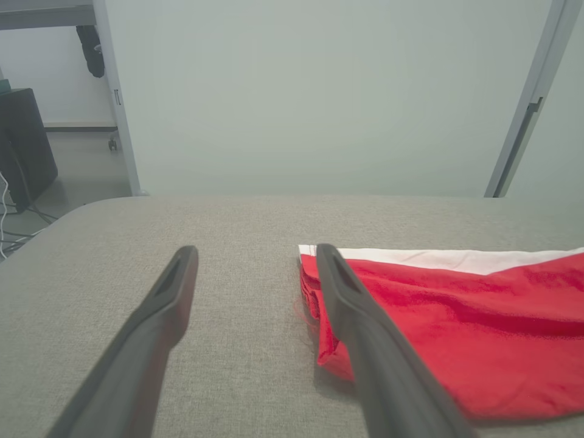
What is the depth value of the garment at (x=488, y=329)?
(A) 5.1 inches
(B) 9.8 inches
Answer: (B)
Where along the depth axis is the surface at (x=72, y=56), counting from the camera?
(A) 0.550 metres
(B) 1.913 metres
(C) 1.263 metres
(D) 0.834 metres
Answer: (B)
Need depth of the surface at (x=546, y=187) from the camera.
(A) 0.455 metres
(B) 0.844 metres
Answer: (B)
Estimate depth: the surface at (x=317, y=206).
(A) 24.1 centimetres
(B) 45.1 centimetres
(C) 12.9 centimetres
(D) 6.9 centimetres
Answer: (B)
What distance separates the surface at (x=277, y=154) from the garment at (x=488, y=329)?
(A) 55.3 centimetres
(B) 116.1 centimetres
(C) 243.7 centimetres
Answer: (A)
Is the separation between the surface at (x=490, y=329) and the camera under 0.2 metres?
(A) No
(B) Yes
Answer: (A)
